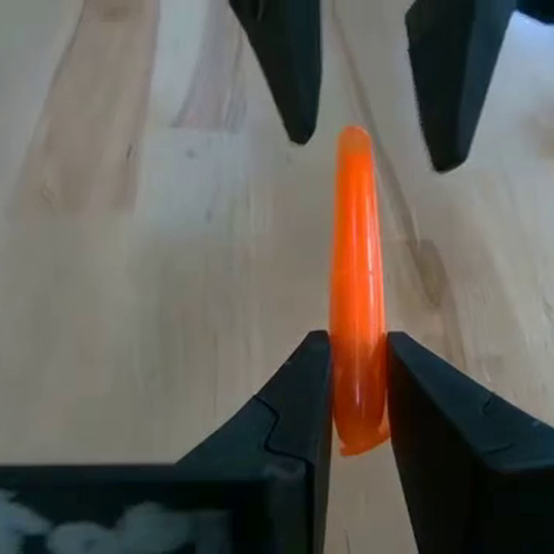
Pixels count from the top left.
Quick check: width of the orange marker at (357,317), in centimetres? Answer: 1.2 cm
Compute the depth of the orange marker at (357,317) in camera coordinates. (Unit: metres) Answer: 0.112 m
